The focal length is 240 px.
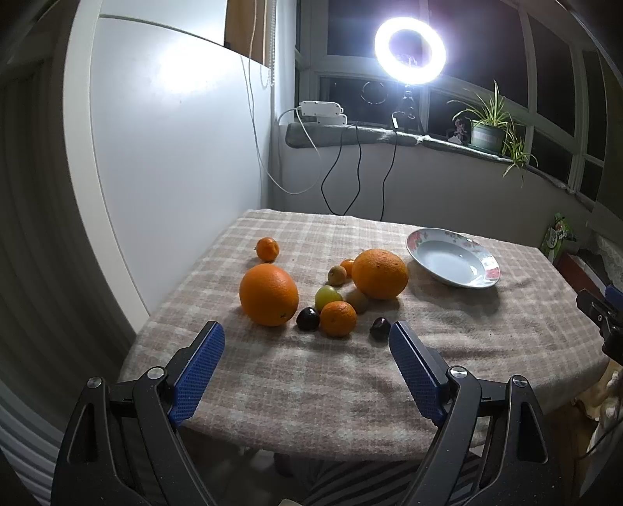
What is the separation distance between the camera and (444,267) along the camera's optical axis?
1.176 feet

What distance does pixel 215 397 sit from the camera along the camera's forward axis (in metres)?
0.185

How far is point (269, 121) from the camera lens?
66.2 centimetres

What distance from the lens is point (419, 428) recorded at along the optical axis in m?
0.156

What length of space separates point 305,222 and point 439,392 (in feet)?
1.485

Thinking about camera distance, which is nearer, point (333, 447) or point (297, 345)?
point (333, 447)

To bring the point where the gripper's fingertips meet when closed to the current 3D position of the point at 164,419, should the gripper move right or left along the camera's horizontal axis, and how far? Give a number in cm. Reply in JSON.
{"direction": "left", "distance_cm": 4.1}

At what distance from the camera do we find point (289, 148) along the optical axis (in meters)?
0.715

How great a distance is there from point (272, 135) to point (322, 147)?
0.169 metres

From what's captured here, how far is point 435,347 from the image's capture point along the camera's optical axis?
226mm

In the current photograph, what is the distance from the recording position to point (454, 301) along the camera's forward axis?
0.950 feet

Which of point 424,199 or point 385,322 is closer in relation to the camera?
point 385,322

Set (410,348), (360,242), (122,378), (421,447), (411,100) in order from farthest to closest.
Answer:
(411,100) > (360,242) > (122,378) > (421,447) > (410,348)

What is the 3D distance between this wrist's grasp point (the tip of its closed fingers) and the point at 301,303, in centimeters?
17.0

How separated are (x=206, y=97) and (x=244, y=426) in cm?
48.6

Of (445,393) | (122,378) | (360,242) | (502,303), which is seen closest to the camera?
(445,393)

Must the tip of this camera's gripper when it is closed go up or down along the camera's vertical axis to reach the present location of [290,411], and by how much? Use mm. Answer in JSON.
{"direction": "down", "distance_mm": 100}

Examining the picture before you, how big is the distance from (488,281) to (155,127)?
1.745 feet

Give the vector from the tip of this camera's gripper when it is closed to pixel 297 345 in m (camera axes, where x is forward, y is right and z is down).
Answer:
(0.109, -0.010, 0.056)

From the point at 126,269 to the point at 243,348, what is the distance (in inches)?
6.84

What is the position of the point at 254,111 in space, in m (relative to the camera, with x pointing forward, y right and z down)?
(0.541, -0.142, -0.393)

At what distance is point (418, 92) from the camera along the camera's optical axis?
42.41 inches

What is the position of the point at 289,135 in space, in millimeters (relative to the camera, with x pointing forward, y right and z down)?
(683, -55, -388)

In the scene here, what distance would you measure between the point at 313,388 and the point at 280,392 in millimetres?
31

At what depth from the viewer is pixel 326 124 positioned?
2.218 feet

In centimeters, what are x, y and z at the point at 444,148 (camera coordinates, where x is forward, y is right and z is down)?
(61.8, 44.2, -35.3)

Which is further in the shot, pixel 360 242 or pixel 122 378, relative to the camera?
pixel 360 242
